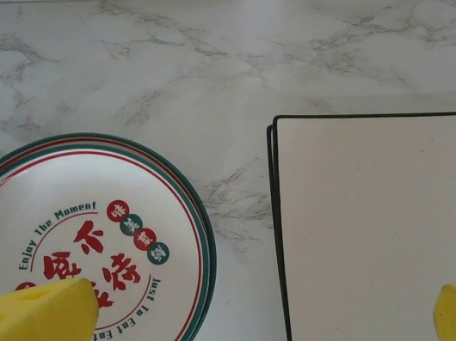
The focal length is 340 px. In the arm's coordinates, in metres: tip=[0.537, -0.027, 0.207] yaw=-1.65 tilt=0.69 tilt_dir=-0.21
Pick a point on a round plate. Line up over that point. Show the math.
Round plate: pixel (96, 214)
Spot straight below the gripper: (242, 268)
Gap right in the picture ≈ -0.110 m
Gap up in the picture ≈ 0.039 m
Picture right, in the arm's axes = (cos(yaw), sin(yaw)) = (cos(-1.65), sin(-1.65)) = (-0.079, -0.997)
Picture up, in the arm's axes = (-sin(yaw), cos(yaw)) = (0.997, -0.079)
Move = gap right × picture right + gap up × picture up = -0.110 × (-0.079, -0.997) + 0.039 × (0.997, -0.079) = (0.048, 0.107) m
Target = tip + move = (0.537, -0.027) + (0.048, 0.107) = (0.585, 0.080) m
Distance to move = √(0.048² + 0.107²) = 0.117 m
Lined up before moving (within 0.02 m)? 0.117 ≥ 0.02, so no
